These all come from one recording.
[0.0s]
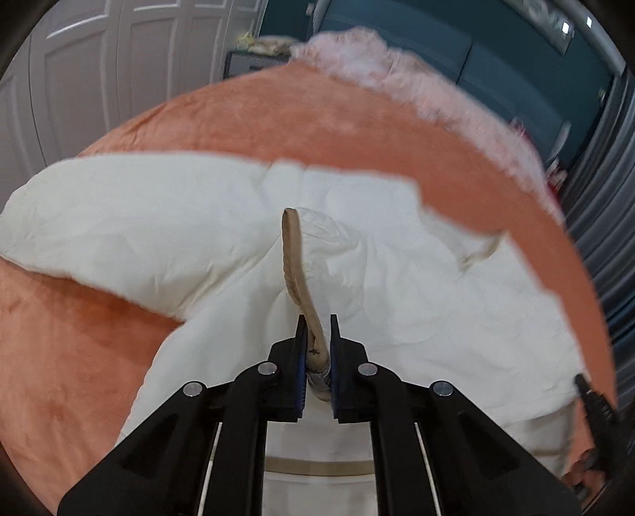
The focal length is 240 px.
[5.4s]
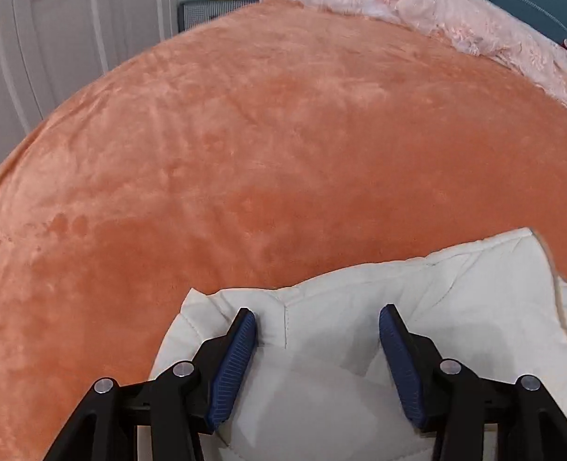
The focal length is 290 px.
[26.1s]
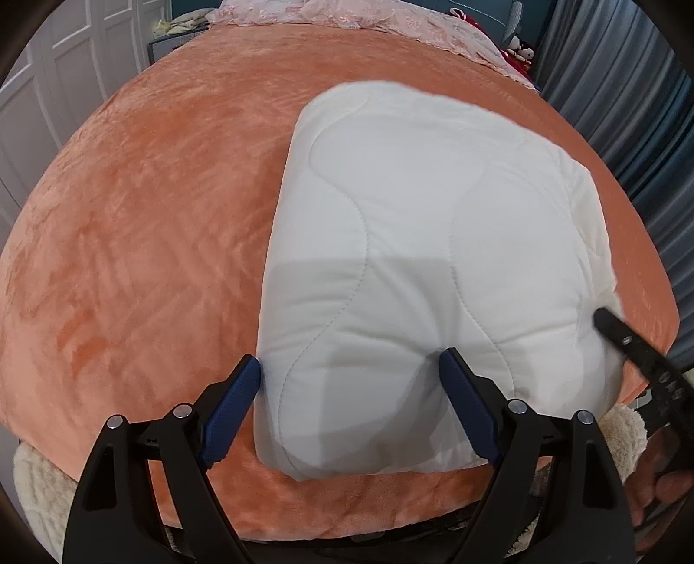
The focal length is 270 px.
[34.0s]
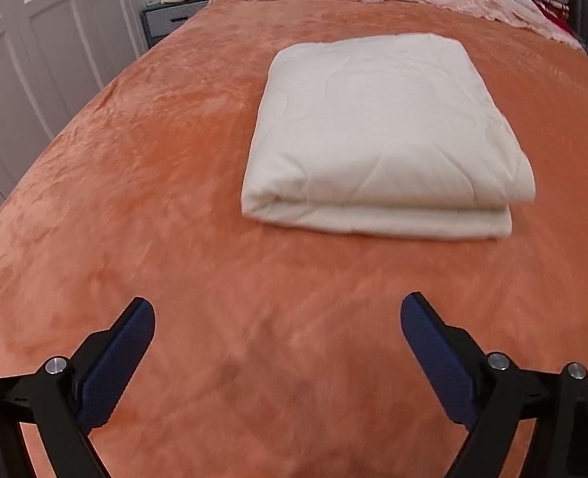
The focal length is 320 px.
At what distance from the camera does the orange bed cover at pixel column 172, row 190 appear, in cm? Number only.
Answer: 33.6
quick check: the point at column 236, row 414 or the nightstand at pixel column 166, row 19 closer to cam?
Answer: point at column 236, row 414
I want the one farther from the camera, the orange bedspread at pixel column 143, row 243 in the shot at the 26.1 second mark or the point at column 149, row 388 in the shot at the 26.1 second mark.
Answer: orange bedspread at pixel column 143, row 243 in the shot at the 26.1 second mark
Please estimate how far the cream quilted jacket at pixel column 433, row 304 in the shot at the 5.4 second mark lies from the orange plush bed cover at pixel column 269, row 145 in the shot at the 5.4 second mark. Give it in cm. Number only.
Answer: 15.6
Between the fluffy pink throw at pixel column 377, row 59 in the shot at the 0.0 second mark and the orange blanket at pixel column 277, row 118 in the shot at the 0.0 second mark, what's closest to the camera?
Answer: orange blanket
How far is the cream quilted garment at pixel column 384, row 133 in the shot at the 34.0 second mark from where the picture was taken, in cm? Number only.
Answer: 23.4
